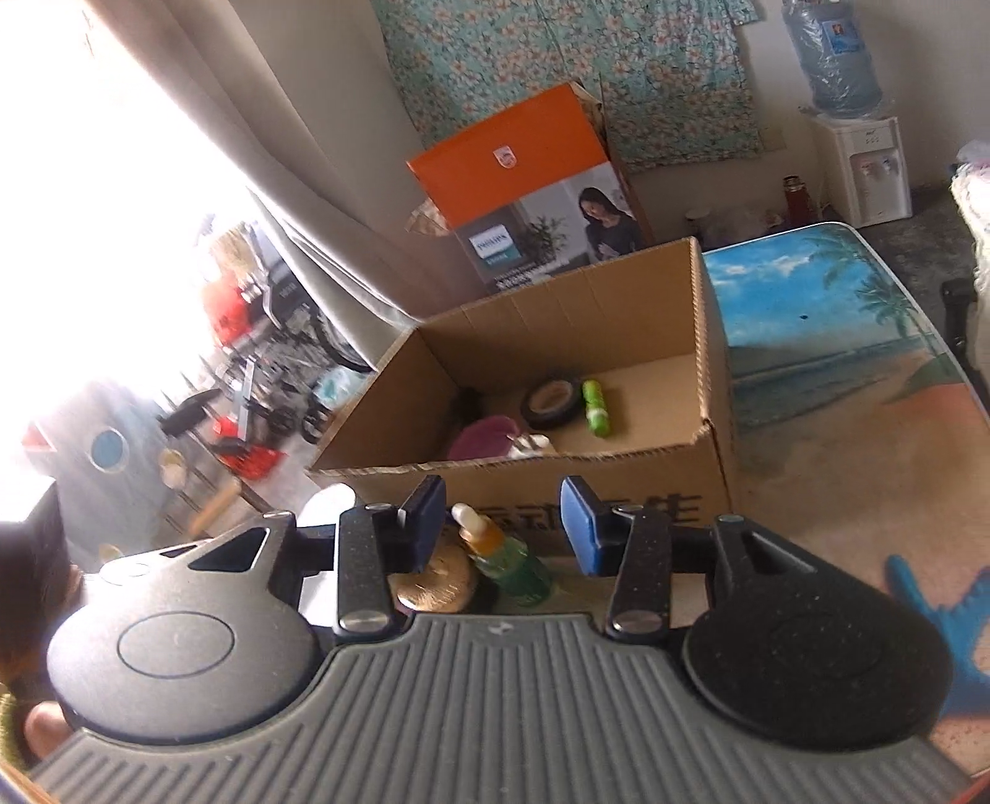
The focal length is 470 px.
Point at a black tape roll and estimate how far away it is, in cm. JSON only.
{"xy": [555, 400], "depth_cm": 47.6}
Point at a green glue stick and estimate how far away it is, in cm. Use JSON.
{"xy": [596, 411], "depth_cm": 41.1}
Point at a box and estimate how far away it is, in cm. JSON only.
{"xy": [637, 322], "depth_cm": 43.6}
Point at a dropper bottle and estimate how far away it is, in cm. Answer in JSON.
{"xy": [500, 556], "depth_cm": 27.4}
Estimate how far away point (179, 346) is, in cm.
205.1
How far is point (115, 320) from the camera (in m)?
1.740
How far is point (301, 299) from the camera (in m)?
1.838
